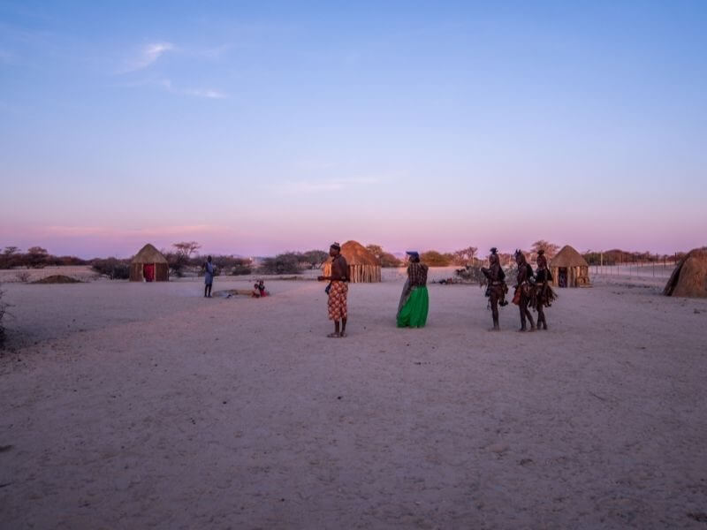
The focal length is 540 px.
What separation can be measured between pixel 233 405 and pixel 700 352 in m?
7.57

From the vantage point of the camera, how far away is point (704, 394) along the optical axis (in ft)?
20.7

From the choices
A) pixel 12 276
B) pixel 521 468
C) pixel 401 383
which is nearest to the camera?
pixel 521 468

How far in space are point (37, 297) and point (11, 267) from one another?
39.7 metres

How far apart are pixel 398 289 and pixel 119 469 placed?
22776mm

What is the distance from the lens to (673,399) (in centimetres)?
611

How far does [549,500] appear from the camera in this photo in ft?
12.1

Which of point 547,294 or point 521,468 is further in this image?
point 547,294

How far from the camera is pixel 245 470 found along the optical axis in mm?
4211

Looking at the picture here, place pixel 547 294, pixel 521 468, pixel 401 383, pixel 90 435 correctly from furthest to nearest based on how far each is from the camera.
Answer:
pixel 547 294
pixel 401 383
pixel 90 435
pixel 521 468

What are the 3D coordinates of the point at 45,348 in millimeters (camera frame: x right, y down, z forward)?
(-5340, 1448, 9375)

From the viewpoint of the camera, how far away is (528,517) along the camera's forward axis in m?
3.48

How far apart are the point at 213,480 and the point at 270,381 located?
3099 mm

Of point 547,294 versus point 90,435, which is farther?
point 547,294

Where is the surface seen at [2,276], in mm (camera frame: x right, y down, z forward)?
(-24609, 774, 37875)

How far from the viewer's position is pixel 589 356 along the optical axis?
8680 mm

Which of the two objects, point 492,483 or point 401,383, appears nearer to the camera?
point 492,483

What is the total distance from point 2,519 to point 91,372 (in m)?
4.40

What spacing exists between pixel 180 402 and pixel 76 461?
1.75m

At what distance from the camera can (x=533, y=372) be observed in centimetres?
754

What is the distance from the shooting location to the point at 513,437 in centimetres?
495

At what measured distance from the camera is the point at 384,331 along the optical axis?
11.6 meters

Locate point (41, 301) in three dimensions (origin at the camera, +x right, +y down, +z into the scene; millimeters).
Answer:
(-10437, 1225, 18062)
